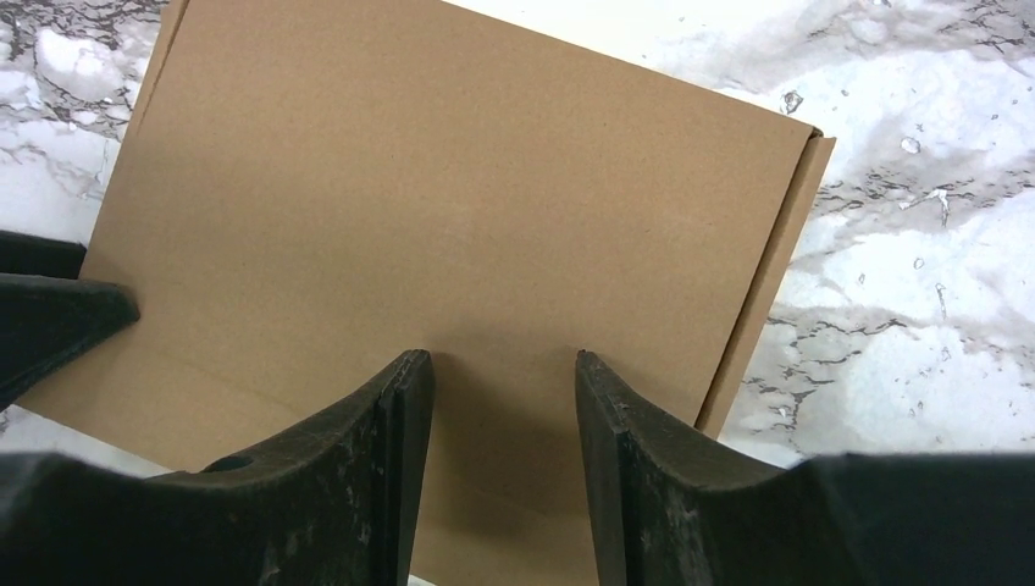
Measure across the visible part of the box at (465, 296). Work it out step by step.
Actual size ≈ 20.0 cm
Edge pixels: (116, 167), (734, 395)
Size in the image = √((734 - 116)² + (395 - 167)²) = 659 px
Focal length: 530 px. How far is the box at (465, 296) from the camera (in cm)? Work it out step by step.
Distance from the camera = focal length × actual size / size in the image = 530 × 20.0 / 659 = 16.1 cm
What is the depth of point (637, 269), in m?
0.151
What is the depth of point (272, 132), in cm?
16.0
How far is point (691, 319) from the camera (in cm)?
15.0
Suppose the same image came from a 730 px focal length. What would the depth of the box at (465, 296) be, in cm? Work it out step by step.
Distance from the camera = focal length × actual size / size in the image = 730 × 20.0 / 659 = 22.2 cm
